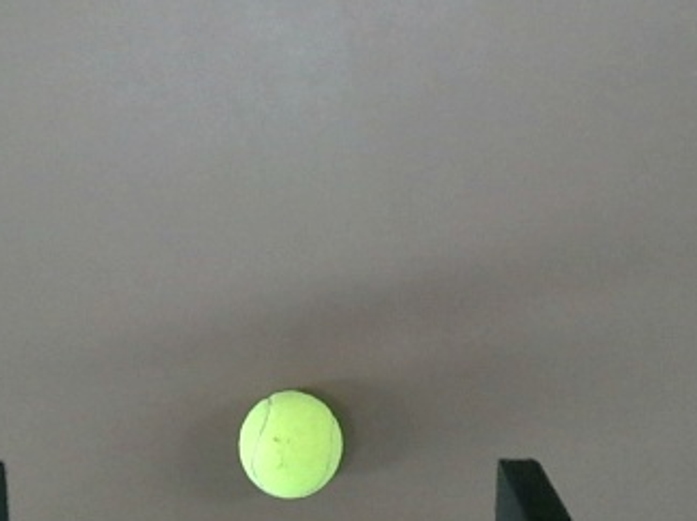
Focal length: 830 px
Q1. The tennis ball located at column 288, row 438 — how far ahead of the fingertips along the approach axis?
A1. 331mm ahead.

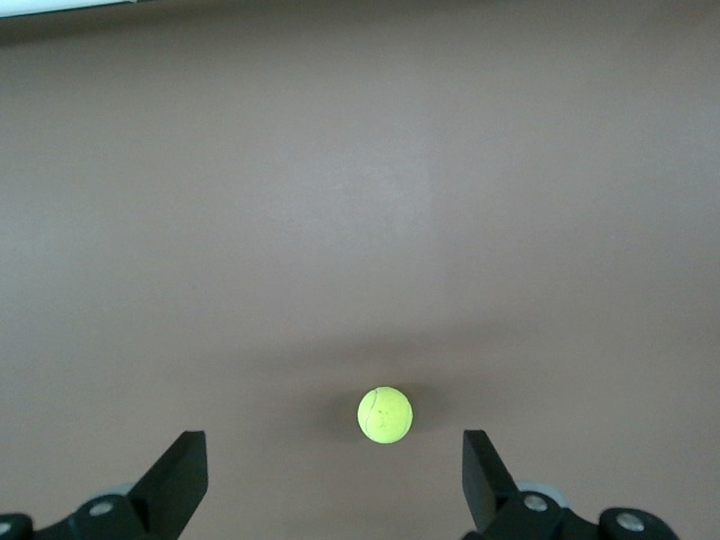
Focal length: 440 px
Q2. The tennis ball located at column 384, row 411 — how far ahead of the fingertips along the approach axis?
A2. 328mm ahead.

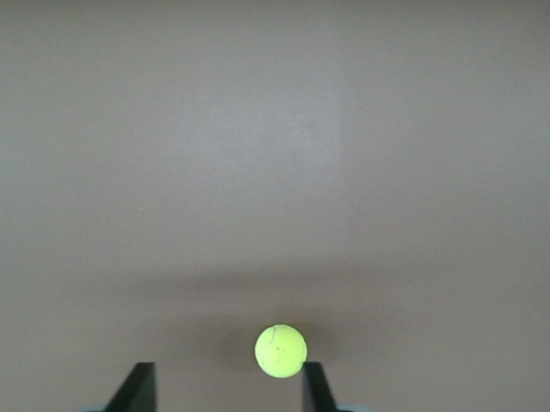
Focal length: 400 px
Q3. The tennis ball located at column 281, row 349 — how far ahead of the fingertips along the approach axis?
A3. 314mm ahead.

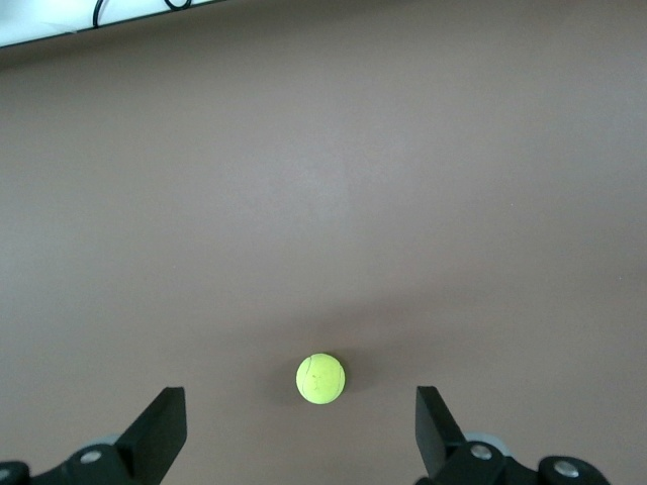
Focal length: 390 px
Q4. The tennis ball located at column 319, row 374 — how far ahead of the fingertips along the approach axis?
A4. 333mm ahead.

